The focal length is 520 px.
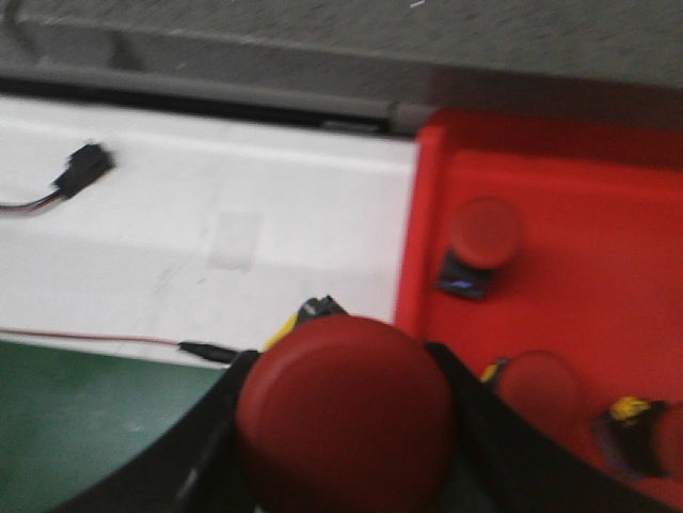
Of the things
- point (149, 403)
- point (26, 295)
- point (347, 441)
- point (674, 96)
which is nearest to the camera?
point (347, 441)

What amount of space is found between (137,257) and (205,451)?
299 mm

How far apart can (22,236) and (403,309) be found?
0.261 m

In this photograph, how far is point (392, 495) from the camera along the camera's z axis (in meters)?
0.080

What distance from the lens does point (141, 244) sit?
13.95 inches

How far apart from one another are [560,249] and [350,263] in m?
0.134

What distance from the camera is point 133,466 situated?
7.2 cm

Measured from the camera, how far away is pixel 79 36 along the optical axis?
1.029 feet

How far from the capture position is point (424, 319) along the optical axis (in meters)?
0.317

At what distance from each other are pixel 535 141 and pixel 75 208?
31.3 cm

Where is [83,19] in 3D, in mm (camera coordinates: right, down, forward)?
(-144, -127, 301)

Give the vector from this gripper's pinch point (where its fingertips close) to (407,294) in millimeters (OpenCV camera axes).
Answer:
(37, -3, 187)

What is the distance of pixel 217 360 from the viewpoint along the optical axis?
321 millimetres

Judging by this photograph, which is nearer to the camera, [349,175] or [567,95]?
[567,95]

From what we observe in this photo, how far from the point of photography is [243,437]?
0.282 ft

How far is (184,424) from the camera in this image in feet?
0.273

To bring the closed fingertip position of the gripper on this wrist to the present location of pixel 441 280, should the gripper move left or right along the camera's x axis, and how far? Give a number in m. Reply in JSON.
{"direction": "right", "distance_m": 0.058}

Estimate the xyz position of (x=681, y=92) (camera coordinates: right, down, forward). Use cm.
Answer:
(17.6, -7.8, 27.2)

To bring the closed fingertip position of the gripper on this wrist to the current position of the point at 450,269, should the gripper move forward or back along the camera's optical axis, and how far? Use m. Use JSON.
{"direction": "forward", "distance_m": 0.183}

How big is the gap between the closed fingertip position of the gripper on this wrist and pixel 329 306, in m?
0.050

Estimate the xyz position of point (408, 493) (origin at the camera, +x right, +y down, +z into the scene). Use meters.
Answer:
(0.011, 0.038, 0.080)

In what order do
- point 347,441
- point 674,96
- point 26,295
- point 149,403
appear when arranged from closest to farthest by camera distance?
point 347,441 → point 674,96 → point 149,403 → point 26,295

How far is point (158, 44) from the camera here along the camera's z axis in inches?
12.10

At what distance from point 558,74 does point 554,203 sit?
0.099m

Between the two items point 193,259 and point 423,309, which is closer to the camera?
point 423,309

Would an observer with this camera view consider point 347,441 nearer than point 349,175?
Yes

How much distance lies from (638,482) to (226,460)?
29.3 cm
